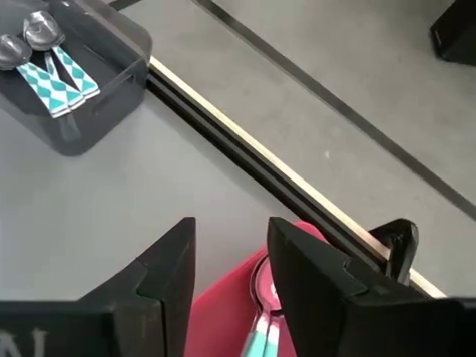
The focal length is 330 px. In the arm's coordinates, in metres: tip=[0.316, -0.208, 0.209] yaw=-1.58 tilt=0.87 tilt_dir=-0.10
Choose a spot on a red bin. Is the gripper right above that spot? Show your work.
Red bin: pixel (215, 316)
Going straight down, the gripper lands at: (194, 310)
Gap right in the image: about 0.019 m
Gap up in the image: about -0.005 m
Image right, in the arm's axes = (cos(yaw), sin(yaw)) = (cos(-1.58), sin(-1.58)) = (-0.009, -1.000)
Image up, in the arm's axes = (-sin(yaw), cos(yaw)) = (1.000, -0.009)
Move = gap right * image right + gap up * image up = 0.019 * (-0.009, -1.000) + (-0.005) * (1.000, -0.009) = (-0.005, -0.019) m
New position = tip + move = (0.316, -0.208) + (-0.005, -0.019) = (0.311, -0.227) m
Length of the move = sqrt((-0.005)^2 + (-0.019)^2) = 0.01965 m
Lined up (within 0.02 m)? 0.01965 < 0.02, so yes
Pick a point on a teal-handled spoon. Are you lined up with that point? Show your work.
Teal-handled spoon: pixel (260, 339)
Going straight down, the gripper lands at: (194, 310)
Gap right in the image: about 0.051 m
Gap up in the image: about -0.025 m
Image right, in the arm's axes = (cos(yaw), sin(yaw)) = (cos(-1.58), sin(-1.58)) = (-0.009, -1.000)
Image up, in the arm's axes = (-sin(yaw), cos(yaw)) = (1.000, -0.009)
Move = gap right * image right + gap up * image up = 0.051 * (-0.009, -1.000) + (-0.025) * (1.000, -0.009) = (-0.025, -0.051) m
New position = tip + move = (0.316, -0.208) + (-0.025, -0.051) = (0.291, -0.259) m
Length of the move = sqrt((-0.025)^2 + (-0.051)^2) = 0.057 m
Lined up (within 0.02 m)? 0.057 >= 0.02, so no
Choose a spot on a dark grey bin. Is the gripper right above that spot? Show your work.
Dark grey bin: pixel (105, 95)
Going straight down, the gripper lands at: (194, 310)
Gap right in the image: about -0.092 m
Gap up in the image: about 0.169 m
Image right, in the arm's axes = (cos(yaw), sin(yaw)) = (cos(-1.58), sin(-1.58)) = (-0.009, -1.000)
Image up, in the arm's axes = (-sin(yaw), cos(yaw)) = (1.000, -0.009)
Move = gap right * image right + gap up * image up = -0.092 * (-0.009, -1.000) + 0.169 * (1.000, -0.009) = (0.170, 0.090) m
New position = tip + move = (0.316, -0.208) + (0.170, 0.090) = (0.486, -0.118) m
Length of the move = sqrt(0.170^2 + 0.090^2) = 0.192 m
Lined up (within 0.02 m)? 0.192 >= 0.02, so no
